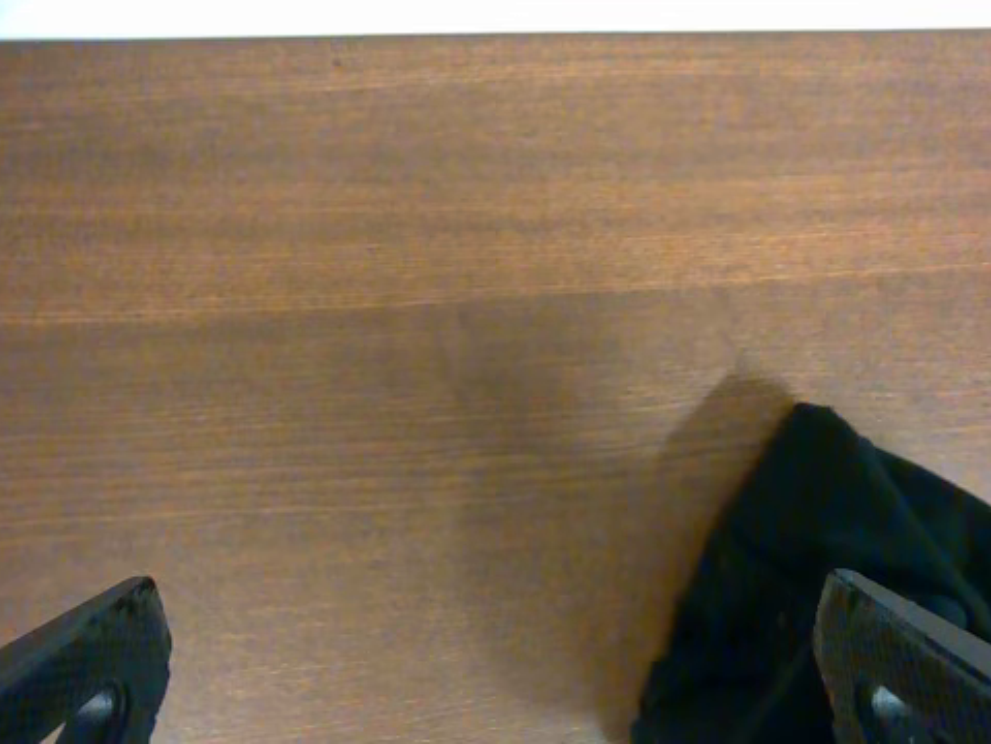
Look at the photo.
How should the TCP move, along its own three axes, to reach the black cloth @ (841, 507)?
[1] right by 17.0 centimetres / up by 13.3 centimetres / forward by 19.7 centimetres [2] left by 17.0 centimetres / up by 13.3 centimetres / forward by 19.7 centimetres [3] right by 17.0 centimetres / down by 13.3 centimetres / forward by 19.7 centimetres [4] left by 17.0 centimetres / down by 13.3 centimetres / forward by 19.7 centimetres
[3]
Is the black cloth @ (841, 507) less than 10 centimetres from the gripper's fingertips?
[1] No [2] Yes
[1]
